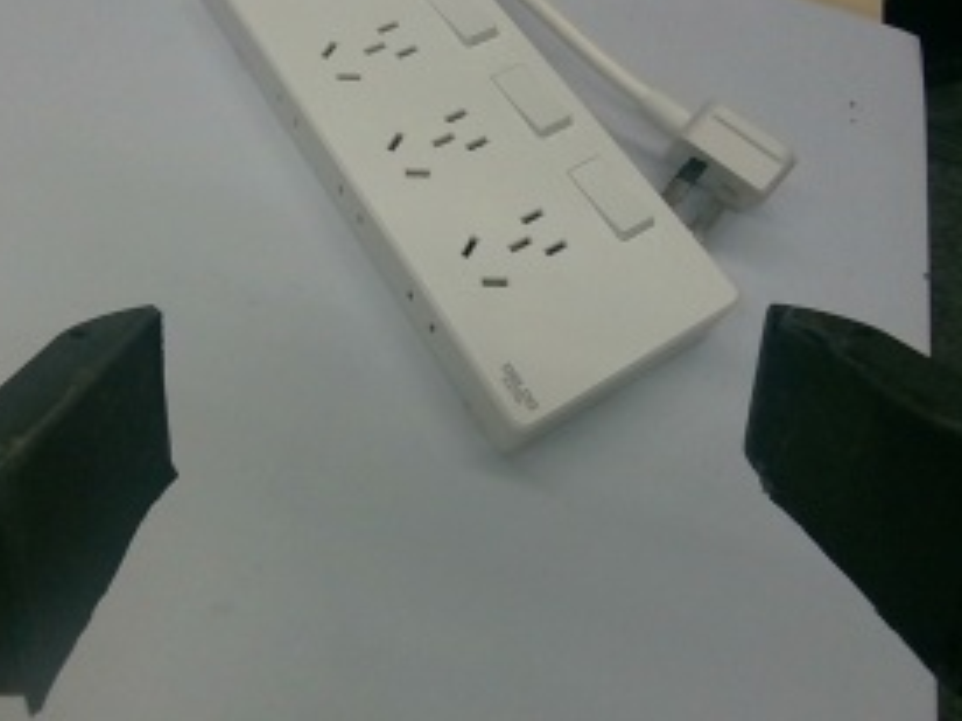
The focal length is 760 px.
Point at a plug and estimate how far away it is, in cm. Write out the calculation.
Position in the image: (725, 152)
Edges: (679, 133), (772, 189)
Apparent size = sqrt((772 - 679)^2 + (189 - 133)^2) = 109 px
True size ≈ 3.4 cm
Depth = focal length * true size / apparent size = 760 * 3.4 / 109 = 23.7 cm
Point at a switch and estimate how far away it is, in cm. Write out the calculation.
Position in the image: (613, 190)
Edges: (591, 160), (645, 229)
Apparent size = sqrt((645 - 591)^2 + (229 - 160)^2) = 88 px
True size ≈ 2.9 cm
Depth = focal length * true size / apparent size = 760 * 2.9 / 88 = 25.0 cm
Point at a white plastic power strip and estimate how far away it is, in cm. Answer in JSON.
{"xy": [554, 281], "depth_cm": 22.7}
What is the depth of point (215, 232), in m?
0.254
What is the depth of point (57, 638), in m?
0.073
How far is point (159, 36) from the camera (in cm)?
28.9
